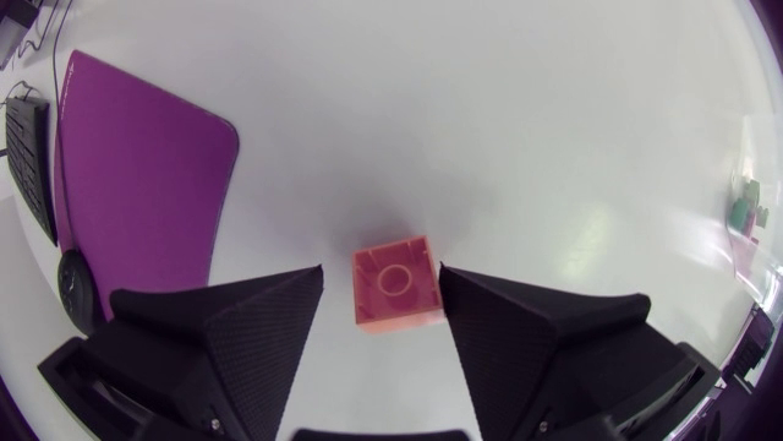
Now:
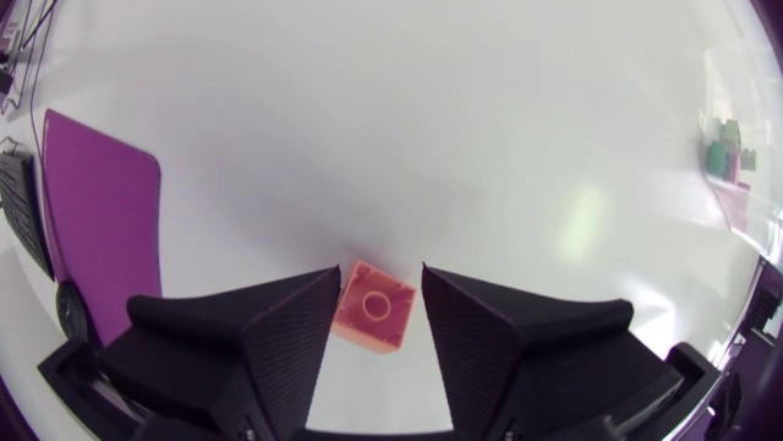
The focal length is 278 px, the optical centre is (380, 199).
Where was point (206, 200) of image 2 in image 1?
[302, 188]
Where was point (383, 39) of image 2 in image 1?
[535, 58]
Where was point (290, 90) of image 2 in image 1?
[439, 83]
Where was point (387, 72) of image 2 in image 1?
[536, 93]
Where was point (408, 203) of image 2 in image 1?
[530, 223]
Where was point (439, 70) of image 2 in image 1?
[576, 102]
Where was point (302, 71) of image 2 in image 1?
[455, 67]
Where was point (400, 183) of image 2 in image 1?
[529, 203]
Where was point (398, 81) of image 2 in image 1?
[544, 104]
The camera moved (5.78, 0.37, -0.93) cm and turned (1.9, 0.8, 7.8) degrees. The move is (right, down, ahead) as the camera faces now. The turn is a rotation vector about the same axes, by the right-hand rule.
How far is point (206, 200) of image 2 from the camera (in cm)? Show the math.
Same point in image 1: (302, 188)
Lens distortion: too large to triangulate
Depth by eye ~ 12.9 cm
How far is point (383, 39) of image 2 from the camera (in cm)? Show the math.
Same point in image 1: (535, 58)
Lens distortion: too large to triangulate
Depth by eye ~ 11.1 cm
